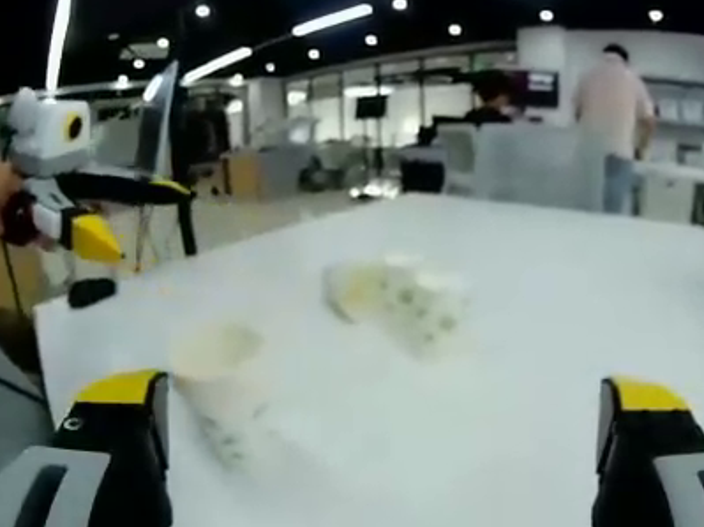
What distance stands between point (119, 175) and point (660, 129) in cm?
521.6

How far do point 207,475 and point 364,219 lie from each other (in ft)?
2.63

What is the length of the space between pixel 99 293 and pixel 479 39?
231.63 inches

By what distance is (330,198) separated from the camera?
17.491 ft

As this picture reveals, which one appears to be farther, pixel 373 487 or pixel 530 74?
pixel 530 74

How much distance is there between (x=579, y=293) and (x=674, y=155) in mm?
4703

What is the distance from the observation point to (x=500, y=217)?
93.1 centimetres

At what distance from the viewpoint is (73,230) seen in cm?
21.5

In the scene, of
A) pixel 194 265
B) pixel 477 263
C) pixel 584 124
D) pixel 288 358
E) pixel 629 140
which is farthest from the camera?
pixel 584 124

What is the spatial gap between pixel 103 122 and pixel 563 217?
21.878 ft

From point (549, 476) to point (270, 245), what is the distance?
687 mm

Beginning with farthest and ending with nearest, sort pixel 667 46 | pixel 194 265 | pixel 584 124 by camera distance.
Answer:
pixel 667 46 > pixel 584 124 > pixel 194 265

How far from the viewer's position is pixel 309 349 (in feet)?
1.35

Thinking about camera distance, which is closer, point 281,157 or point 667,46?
point 667,46

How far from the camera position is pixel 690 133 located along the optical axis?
2.95 meters

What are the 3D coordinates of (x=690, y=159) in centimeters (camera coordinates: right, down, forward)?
(413.5, -111.7, 303.3)

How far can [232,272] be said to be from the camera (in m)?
0.64

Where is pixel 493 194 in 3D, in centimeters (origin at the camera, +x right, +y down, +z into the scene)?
(45.3, -21.5, 112.7)

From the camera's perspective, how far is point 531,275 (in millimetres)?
559

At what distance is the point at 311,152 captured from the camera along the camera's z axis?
229.55 inches

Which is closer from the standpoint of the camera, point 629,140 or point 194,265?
point 194,265

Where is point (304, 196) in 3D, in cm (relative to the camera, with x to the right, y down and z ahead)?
(-73.6, -101.8, 565.1)

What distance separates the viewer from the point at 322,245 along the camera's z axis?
0.77 metres
